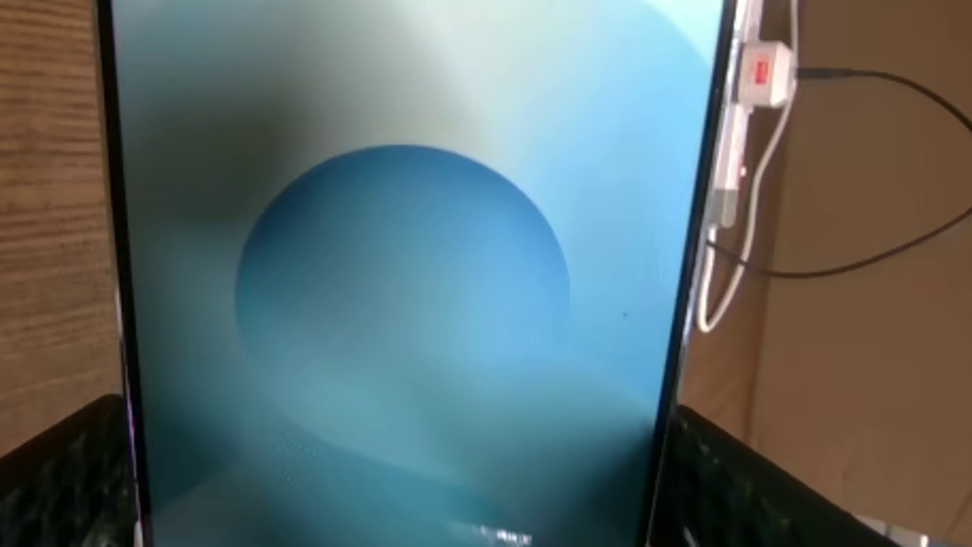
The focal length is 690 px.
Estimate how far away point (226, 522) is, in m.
0.090
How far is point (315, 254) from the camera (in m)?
0.081
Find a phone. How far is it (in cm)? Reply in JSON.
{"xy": [415, 79], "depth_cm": 7.6}
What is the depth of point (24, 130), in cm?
14.7
